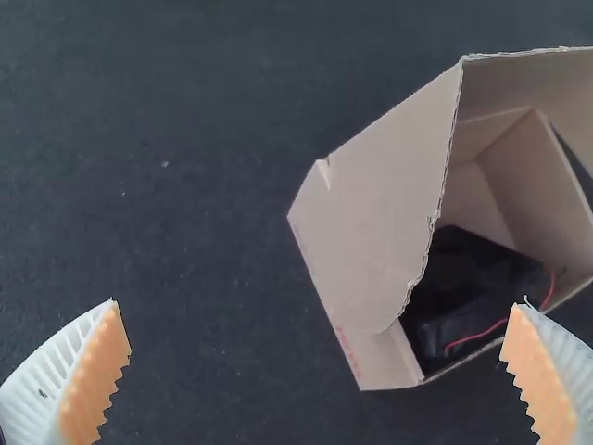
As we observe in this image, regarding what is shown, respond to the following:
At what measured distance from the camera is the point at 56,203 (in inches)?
12.17

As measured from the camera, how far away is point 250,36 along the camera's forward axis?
39.4 centimetres

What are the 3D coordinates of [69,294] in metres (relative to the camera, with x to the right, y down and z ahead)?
(-0.162, 0.041, 0.293)

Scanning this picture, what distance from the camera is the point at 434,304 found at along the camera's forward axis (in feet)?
0.881

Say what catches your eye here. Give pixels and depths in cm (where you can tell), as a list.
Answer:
- thin red wire (477,336)
- cooling fan (467,292): 27.3 cm

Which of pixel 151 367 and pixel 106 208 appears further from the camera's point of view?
pixel 106 208

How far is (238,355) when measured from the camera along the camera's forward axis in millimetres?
310

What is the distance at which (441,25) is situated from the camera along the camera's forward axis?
459mm

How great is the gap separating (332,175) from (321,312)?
110mm

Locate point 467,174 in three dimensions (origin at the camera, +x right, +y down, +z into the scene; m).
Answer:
(0.120, -0.046, 0.400)

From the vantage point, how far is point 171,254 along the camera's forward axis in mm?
321

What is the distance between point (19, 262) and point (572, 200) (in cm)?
38.3

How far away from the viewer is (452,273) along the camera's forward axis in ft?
0.951

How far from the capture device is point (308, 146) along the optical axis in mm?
372

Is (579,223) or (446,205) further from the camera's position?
(446,205)

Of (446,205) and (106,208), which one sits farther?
(446,205)

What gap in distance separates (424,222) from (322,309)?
7.02 inches

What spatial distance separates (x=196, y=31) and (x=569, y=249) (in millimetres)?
339
